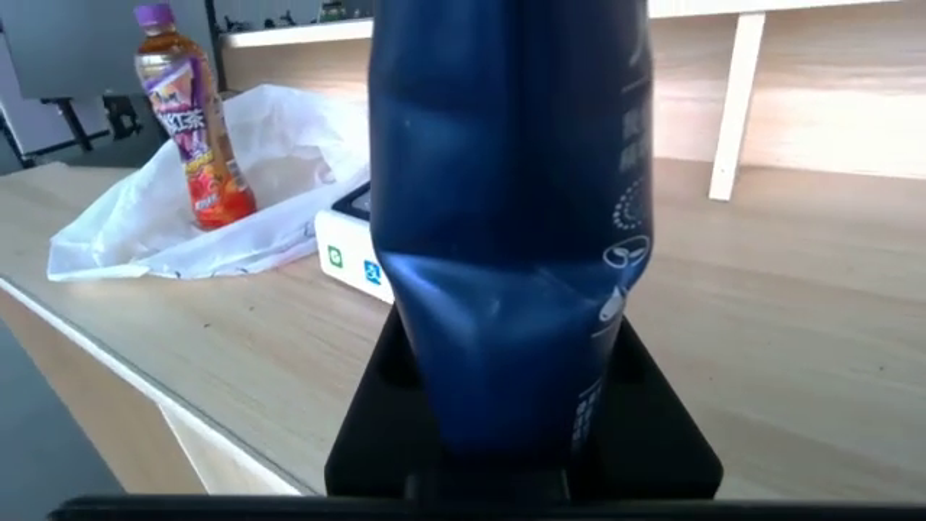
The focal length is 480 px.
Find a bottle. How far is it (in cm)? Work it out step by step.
Location: (171, 62)
Edges: (162, 124), (220, 101)
Size in pixels = sqrt((220 - 162)^2 + (124 - 101)^2) = 62 px
Real size ≈ 5.8 cm
Depth = focal length * real size / size in pixels = 480 * 5.8 / 62 = 44.9 cm
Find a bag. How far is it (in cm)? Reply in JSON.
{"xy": [297, 130], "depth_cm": 60.5}
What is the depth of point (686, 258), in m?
0.365
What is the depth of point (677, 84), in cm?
50.6
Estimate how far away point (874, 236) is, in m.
0.358
